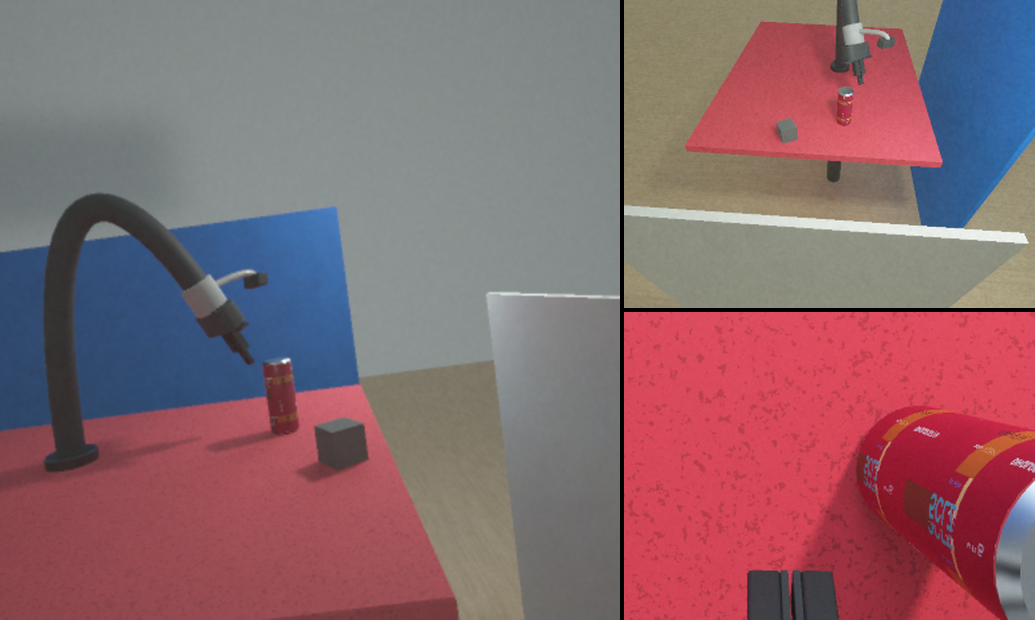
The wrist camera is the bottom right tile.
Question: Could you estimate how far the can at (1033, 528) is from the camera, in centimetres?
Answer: 15.6 cm.

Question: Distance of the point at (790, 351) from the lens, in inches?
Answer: 10.7 in.

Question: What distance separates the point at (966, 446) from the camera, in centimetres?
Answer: 20.0 cm.

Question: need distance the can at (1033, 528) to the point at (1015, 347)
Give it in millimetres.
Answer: 154 mm.

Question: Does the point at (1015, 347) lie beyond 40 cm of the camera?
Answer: No.

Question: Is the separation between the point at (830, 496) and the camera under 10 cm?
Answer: No.

